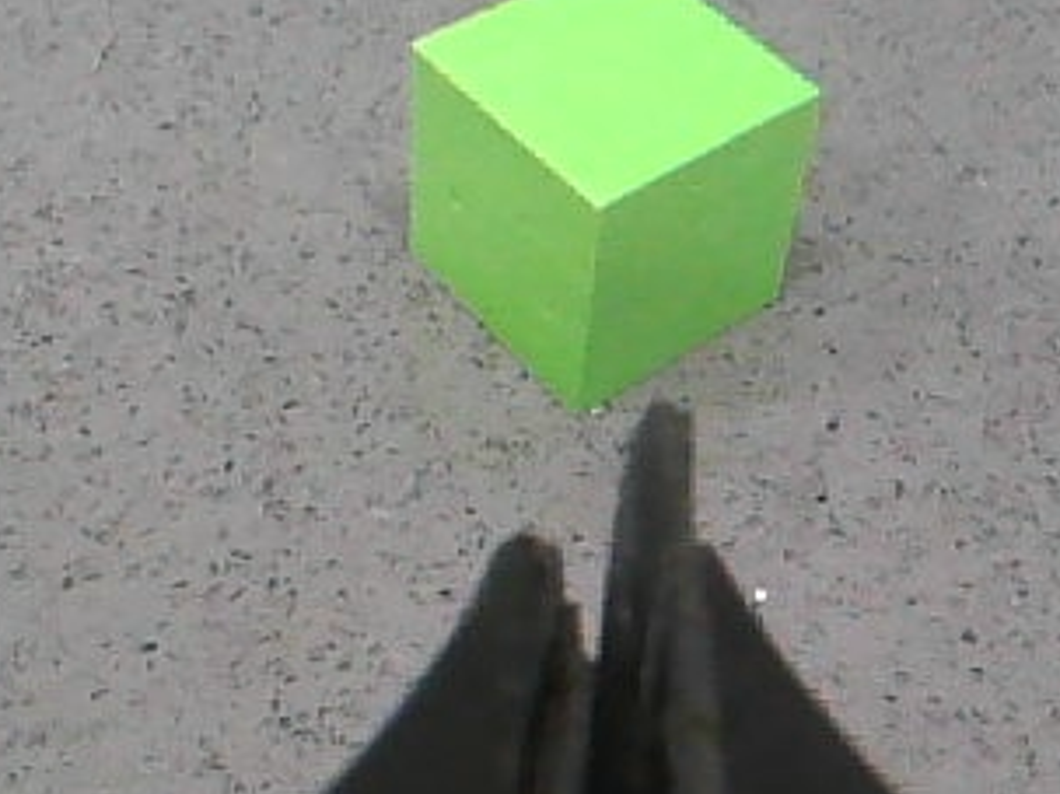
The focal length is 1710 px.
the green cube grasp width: 3 inches.
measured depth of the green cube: 13 inches.
